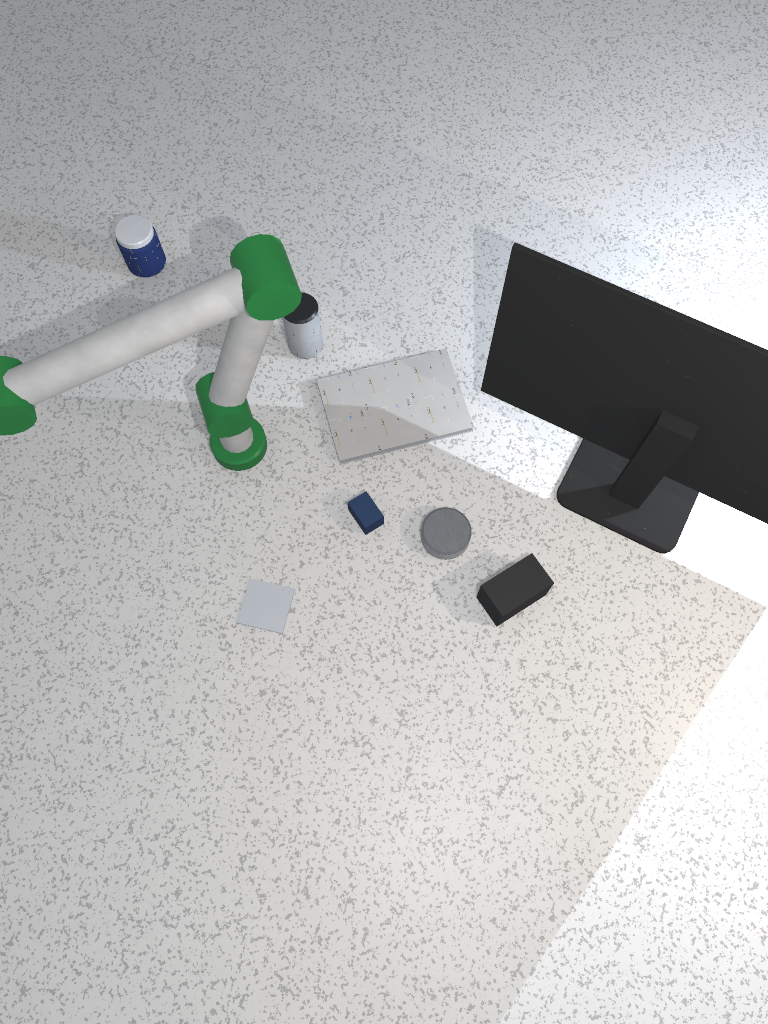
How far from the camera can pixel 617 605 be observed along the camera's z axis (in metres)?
1.364

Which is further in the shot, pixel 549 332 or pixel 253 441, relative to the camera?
pixel 253 441

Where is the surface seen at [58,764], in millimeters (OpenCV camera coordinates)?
(-507, 393, 1274)

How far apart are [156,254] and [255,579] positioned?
669 millimetres

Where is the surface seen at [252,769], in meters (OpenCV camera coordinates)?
(-0.204, 0.400, 1.271)

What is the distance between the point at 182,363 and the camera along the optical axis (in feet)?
5.029

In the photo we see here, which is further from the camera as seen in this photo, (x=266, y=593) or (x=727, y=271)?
(x=727, y=271)

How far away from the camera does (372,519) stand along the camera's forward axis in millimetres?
1379

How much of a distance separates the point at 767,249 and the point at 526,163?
0.515 metres

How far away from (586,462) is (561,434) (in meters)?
0.072

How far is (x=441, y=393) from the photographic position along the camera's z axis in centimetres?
149.1

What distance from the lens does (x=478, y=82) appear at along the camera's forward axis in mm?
1787

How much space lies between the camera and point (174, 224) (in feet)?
5.411

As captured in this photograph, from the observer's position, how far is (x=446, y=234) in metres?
1.640

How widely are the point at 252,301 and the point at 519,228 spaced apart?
803mm

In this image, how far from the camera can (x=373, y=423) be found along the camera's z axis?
146.9cm

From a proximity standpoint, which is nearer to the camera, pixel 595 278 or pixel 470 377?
pixel 595 278
